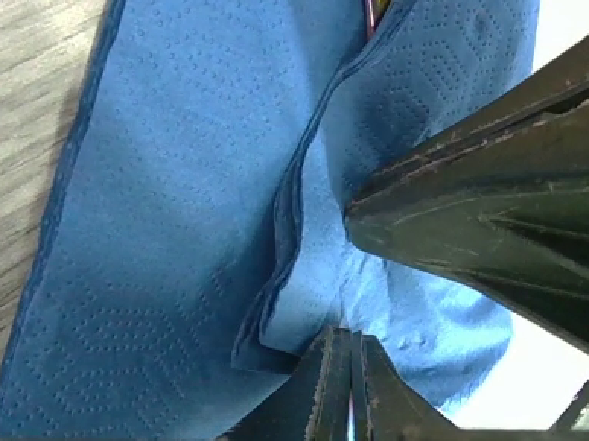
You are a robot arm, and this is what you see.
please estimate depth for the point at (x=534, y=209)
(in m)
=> It's 0.094 metres away.
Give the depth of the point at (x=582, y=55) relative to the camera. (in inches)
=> The point at (x=582, y=55) sits about 3.6 inches away.
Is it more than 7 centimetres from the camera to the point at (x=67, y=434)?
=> yes
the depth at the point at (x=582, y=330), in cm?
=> It's 11.0 centimetres away.
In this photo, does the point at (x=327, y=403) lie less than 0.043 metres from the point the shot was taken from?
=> no
